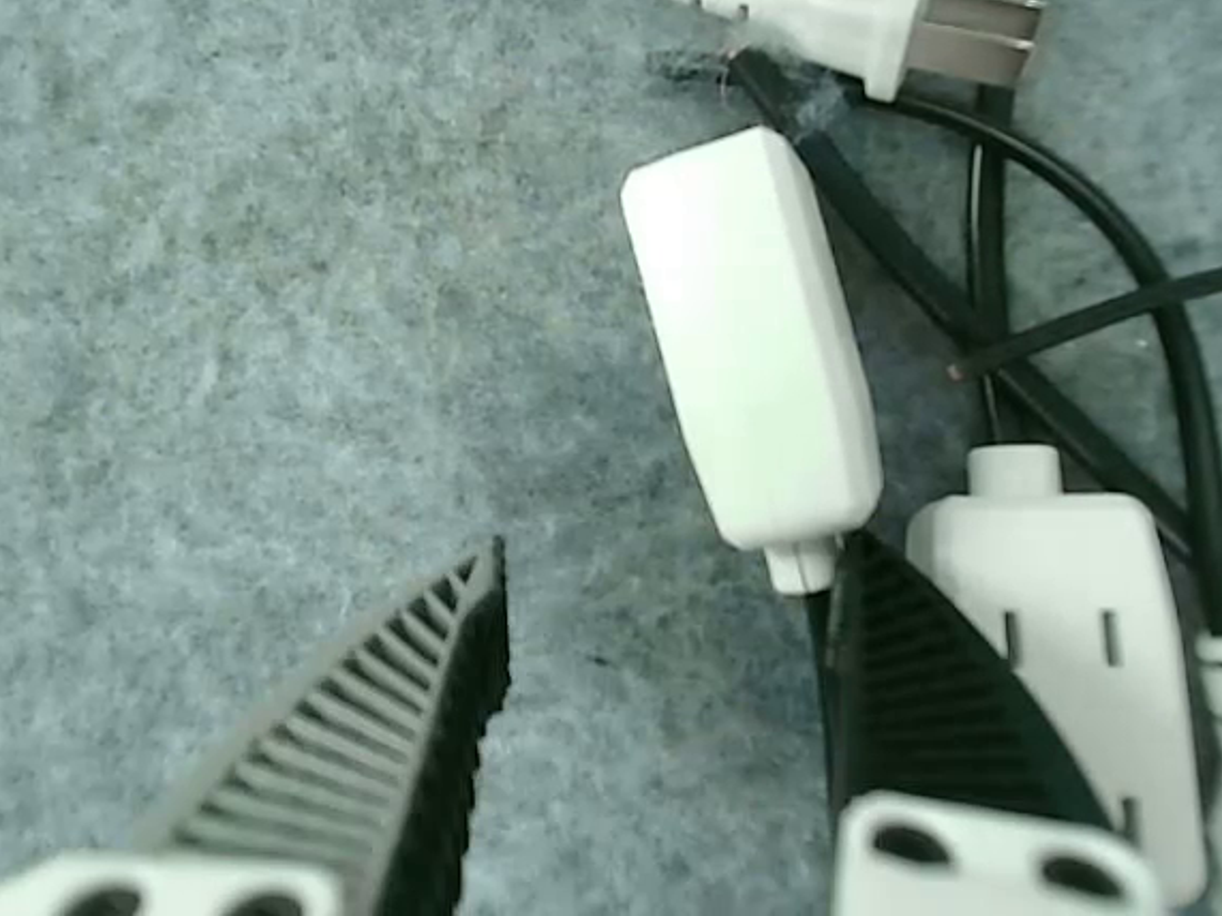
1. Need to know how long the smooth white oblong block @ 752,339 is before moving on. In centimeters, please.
6 cm
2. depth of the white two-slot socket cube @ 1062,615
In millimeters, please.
121 mm
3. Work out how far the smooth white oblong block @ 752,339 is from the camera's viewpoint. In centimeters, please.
12 cm
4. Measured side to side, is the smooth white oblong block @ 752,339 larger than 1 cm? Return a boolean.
true
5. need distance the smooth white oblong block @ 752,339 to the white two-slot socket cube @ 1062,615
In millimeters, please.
52 mm
